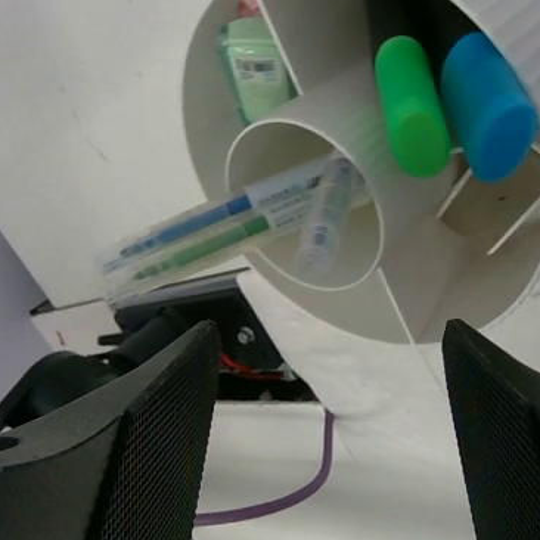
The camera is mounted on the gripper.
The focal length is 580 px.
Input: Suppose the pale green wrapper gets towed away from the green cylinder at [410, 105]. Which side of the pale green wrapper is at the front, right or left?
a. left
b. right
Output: a
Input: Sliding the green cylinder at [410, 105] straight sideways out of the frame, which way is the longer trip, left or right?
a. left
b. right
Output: a
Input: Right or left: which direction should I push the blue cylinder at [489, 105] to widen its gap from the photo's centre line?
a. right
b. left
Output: a
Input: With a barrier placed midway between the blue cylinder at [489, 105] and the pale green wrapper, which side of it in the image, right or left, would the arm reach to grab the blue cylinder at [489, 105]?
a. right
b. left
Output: a
